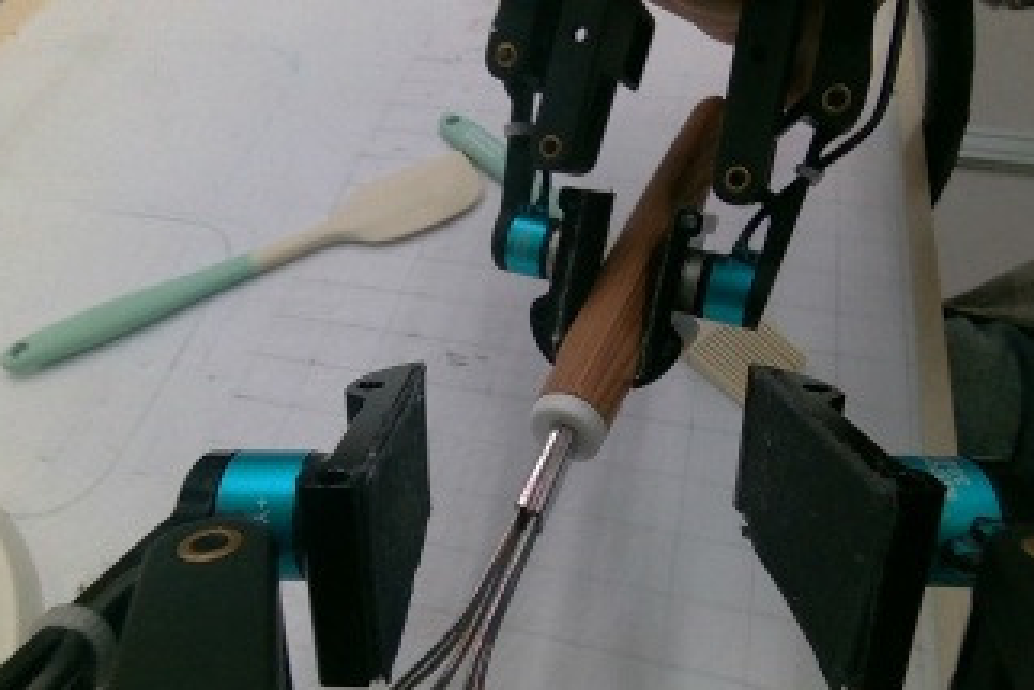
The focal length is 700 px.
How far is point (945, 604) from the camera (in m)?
0.200
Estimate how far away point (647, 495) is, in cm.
22.4
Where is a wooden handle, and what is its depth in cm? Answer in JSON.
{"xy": [598, 351], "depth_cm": 14.4}
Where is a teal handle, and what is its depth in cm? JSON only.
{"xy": [133, 312], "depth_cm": 27.9}
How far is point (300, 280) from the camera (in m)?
0.288
